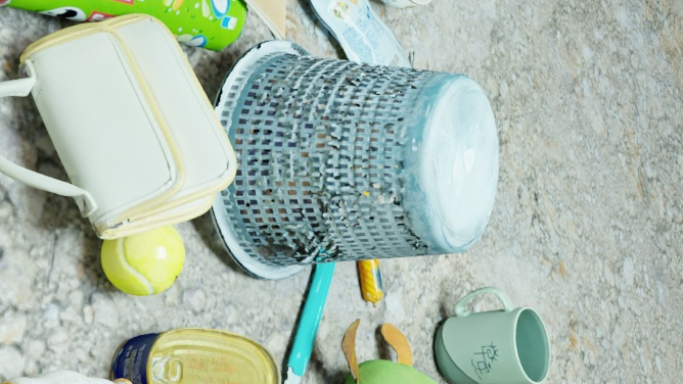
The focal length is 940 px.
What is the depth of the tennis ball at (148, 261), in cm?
73.4
